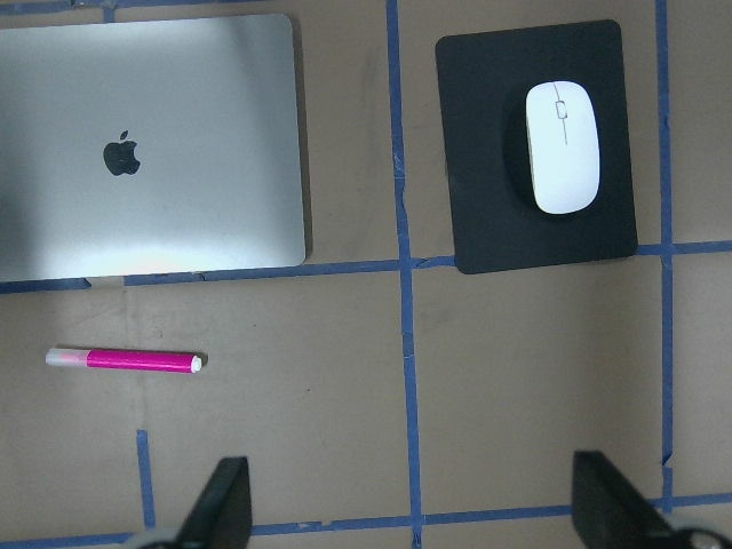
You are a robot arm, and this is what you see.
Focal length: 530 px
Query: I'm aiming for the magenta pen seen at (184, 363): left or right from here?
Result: left
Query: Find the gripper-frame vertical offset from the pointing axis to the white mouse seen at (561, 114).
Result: up 16.1cm
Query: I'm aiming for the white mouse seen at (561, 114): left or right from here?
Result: right
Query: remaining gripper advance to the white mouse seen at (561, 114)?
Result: 29.8cm
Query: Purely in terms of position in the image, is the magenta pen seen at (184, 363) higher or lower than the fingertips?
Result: higher
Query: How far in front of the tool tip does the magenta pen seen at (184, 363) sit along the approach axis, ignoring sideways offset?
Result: 29.5cm
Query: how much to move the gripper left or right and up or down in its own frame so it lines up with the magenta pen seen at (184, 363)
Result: left 17.4cm and down 4.9cm
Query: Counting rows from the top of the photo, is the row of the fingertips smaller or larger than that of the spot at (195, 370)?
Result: larger
